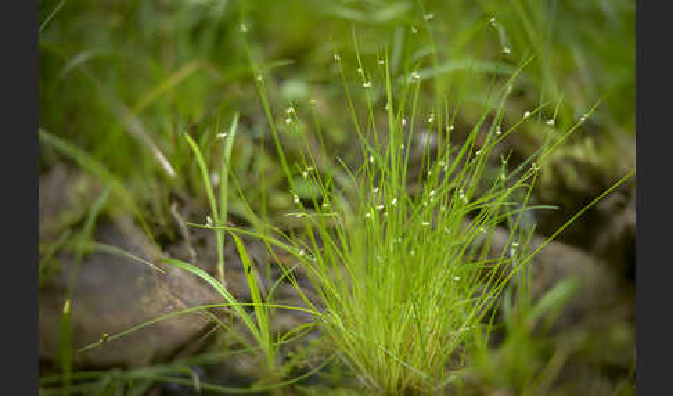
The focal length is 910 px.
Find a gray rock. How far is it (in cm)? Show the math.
Position in the image: (122, 302)
Endpoints: (39, 308), (220, 298)
Apparent size = √((220 − 39)² + (308 − 298)²) = 181 px
True size ≈ 7.0 cm
Depth = focal length × true size / apparent size = 910 × 7.0 / 181 = 35.2 cm
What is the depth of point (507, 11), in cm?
43.6
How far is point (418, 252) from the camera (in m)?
0.33
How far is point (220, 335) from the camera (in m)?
0.34
